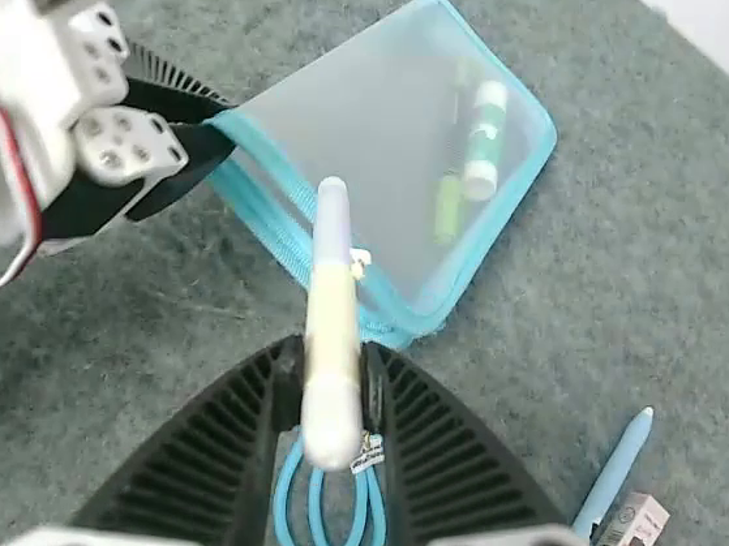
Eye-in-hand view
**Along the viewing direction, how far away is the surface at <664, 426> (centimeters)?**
33.5

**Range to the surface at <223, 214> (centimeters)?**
30.8

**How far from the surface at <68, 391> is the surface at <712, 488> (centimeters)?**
34.2

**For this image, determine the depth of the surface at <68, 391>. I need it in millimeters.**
267

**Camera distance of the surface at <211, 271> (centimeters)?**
29.8

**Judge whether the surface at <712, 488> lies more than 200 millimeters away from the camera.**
Yes.

